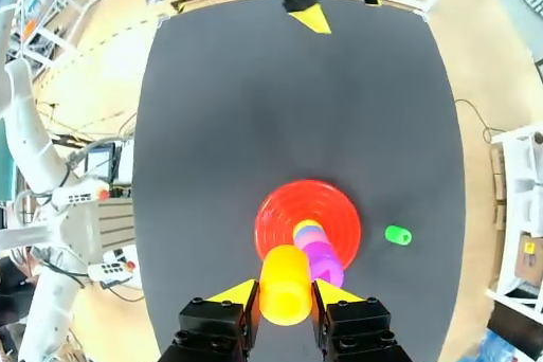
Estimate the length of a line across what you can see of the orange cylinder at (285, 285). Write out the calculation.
True size ≈ 2.6 cm
Endpoints: (259, 285), (310, 285)
Size in pixels = 310 - 259 = 51 px
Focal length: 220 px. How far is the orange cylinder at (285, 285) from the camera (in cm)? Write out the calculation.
Distance = focal length × true size / size in pixels = 220 × 2.6 / 51 = 11.2 cm
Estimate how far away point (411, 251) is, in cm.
37.0
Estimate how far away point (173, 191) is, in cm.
36.5
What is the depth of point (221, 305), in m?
0.084
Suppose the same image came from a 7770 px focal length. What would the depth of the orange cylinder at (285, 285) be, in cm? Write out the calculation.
Distance = focal length × true size / size in pixels = 7770 × 2.6 / 51 = 396.1 cm
